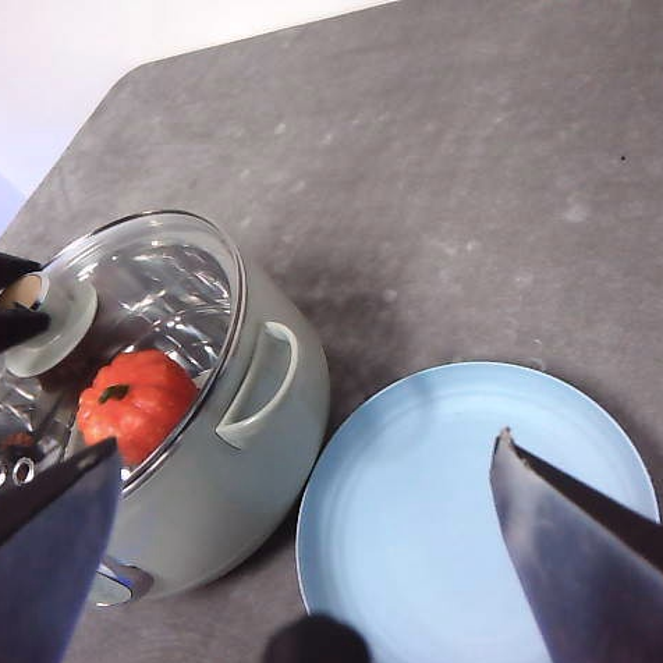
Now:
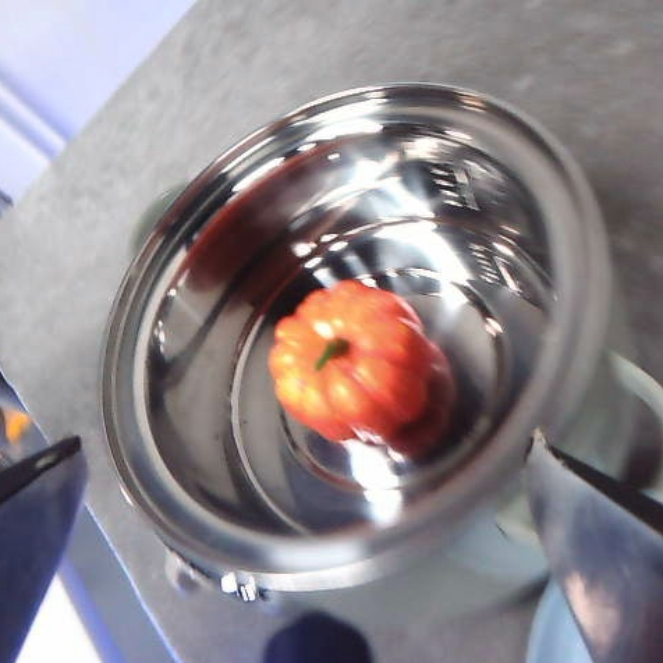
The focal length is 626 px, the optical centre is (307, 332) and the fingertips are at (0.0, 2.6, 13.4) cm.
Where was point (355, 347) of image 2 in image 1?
[132, 388]
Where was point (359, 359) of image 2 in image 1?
[135, 393]
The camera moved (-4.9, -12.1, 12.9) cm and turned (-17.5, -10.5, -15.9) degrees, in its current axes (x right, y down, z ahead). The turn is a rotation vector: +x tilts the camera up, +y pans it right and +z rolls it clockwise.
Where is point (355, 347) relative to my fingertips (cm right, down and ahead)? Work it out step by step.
Same point in image 1: (132, 388)
Lens distortion: small
Without the rotation = (132, 388) rotated by (17.5, 10.5, 15.9) degrees = (265, 163)
Shift in y = 163 - 347 = -184 px
Pixels from centre = 163 - 332 = -169 px
Depth = (focal length * move down - pixels from centre * move ahead) / shift = (626 * (-12.1) - (-169) * 12.9) / (-184) = (-7574.6 - (-2180.1)) / (-184) = -5394.5 / (-184) = 29.3 cm
Right of the camera = (x - centre x) * depth / focal length = (355 - 307) * 29.3 / 626 = 2.2 cm
Down from the camera = (y - centre y) * depth / focal length = (347 - 332) * 29.3 / 626 = 0.7 cm
Offset = (right, down, depth) - fingertips = (2.2, 0.7, 29.3) - (0.0, 2.6, 13.4) = (2.2, -1.9, 15.9) cm
Between the fingers? no
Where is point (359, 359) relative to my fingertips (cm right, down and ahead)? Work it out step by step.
Same point in image 1: (135, 393)
Lens distortion: small
Without the rotation = (135, 393) rotated by (17.5, 10.5, 15.9) degrees = (267, 169)
Shift in y = 169 - 359 = -190 px
Pixels from centre = 169 - 332 = -163 px
Depth = (focal length * move down - pixels from centre * move ahead) / shift = (626 * (-12.1) - (-163) * 12.9) / (-190) = (-7574.6 - (-2102.7)) / (-190) = -5471.9 / (-190) = 28.8 cm
Right of the camera = (x - centre x) * depth / focal length = (359 - 307) * 28.8 / 626 = 2.4 cm
Down from the camera = (y - centre y) * depth / focal length = (359 - 332) * 28.8 / 626 = 1.2 cm
Offset = (right, down, depth) - fingertips = (2.4, 1.2, 28.8) - (0.0, 2.6, 13.4) = (2.4, -1.4, 15.4) cm
Between the fingers? no
